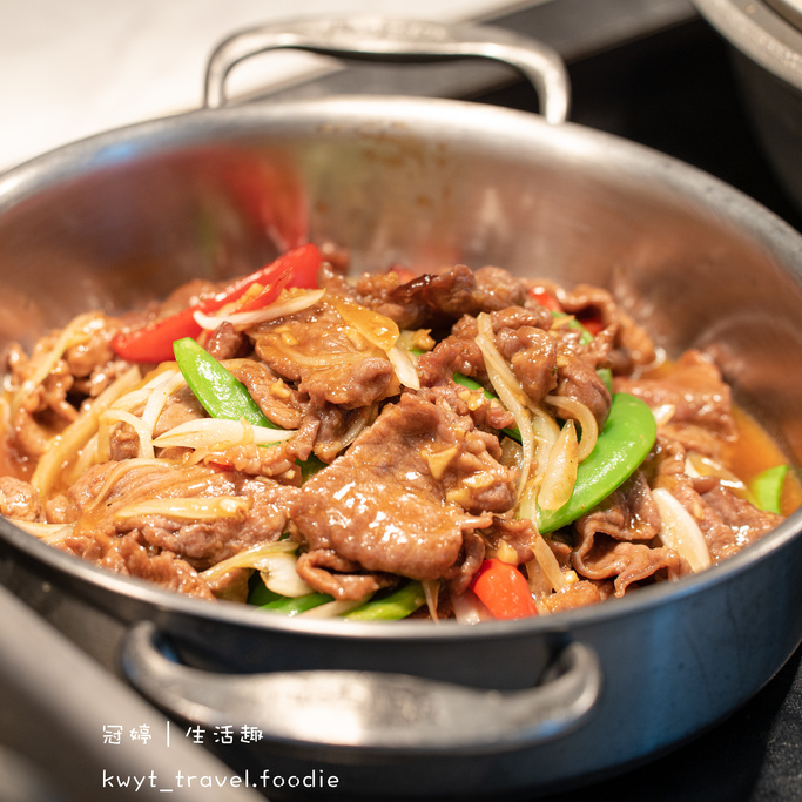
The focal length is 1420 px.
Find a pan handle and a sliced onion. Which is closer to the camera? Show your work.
Pan handle: pixel (365, 705), depth ~ 29.3 cm
Sliced onion: pixel (507, 393), depth ~ 40.2 cm
Depths: 29.3 < 40.2
Closer: pan handle
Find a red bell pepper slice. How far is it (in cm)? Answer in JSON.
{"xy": [184, 319], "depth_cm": 45.1}
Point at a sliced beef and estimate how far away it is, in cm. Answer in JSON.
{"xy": [167, 530], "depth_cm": 36.8}
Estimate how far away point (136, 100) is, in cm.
59.7
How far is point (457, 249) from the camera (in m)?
0.51
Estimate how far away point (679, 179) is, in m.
0.45
